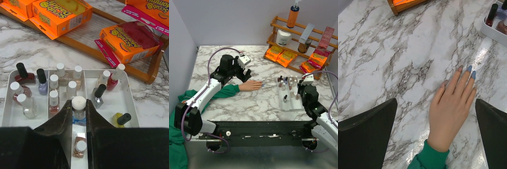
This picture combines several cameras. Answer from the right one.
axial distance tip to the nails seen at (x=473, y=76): 15.1 centimetres
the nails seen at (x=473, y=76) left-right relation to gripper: right
